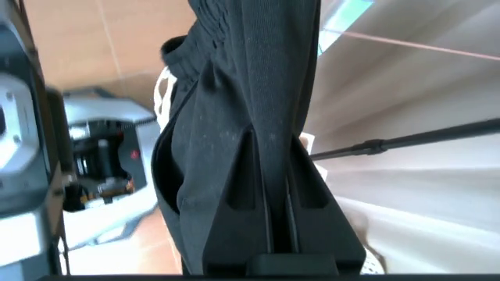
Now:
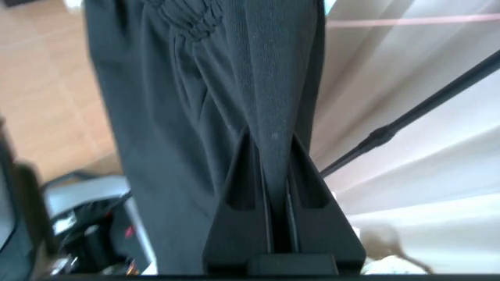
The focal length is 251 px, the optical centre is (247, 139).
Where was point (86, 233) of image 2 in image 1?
[98, 145]
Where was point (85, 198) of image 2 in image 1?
[100, 114]
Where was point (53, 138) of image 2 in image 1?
[80, 47]
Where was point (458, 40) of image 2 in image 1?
[490, 75]
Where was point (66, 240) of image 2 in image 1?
[79, 147]
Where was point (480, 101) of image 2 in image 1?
[484, 142]
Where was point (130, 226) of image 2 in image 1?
[137, 149]
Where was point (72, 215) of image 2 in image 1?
[86, 126]
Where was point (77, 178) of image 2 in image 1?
[97, 94]
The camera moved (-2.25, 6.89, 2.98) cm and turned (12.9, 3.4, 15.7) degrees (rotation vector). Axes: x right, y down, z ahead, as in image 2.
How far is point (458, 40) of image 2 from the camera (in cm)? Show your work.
In image 1: (490, 75)
Lens distortion: too large to triangulate
Depth: about 48.3 cm
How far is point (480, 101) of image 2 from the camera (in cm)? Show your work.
In image 1: (484, 142)
Lens distortion: too large to triangulate
Depth: about 49.4 cm
